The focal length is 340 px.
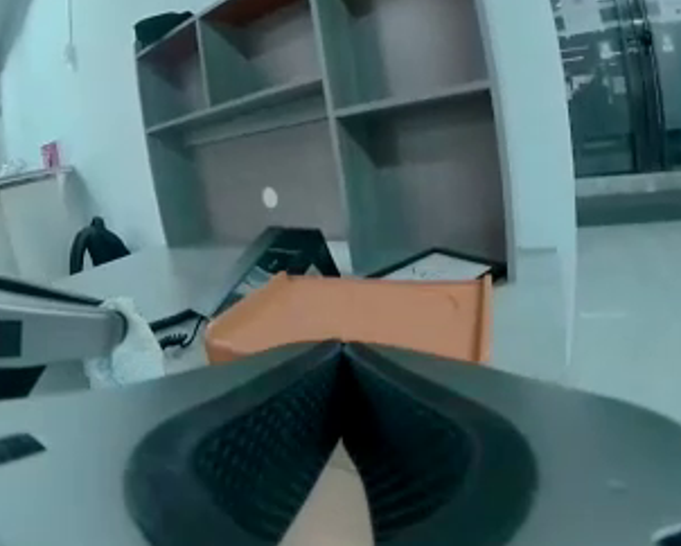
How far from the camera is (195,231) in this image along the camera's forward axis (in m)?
0.971

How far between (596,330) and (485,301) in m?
1.633

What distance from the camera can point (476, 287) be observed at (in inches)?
12.63

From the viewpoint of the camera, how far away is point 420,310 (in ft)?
1.034

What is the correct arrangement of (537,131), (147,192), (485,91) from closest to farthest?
(485,91)
(537,131)
(147,192)

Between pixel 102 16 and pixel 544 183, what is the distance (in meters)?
1.666

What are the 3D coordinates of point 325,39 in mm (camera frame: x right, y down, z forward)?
(-26, -368, 452)

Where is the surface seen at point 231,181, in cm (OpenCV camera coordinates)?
(-30.0, -23.7, 87.2)

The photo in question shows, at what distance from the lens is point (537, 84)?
43.8 cm

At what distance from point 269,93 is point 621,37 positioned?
3151 millimetres

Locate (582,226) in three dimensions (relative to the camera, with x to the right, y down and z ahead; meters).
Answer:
(1.950, -0.266, 2.386)

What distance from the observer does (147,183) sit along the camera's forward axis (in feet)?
3.711

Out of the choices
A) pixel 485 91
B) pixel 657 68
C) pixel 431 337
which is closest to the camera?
pixel 431 337

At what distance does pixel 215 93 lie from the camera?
0.630m

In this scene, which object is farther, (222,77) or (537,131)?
(222,77)

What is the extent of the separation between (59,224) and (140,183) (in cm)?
59.2

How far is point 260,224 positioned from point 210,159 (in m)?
0.245

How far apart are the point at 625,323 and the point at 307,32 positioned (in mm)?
1858

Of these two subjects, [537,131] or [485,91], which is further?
[537,131]

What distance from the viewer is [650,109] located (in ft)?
6.466

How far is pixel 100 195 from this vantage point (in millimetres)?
1425

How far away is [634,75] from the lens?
6.276ft

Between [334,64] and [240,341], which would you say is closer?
[240,341]
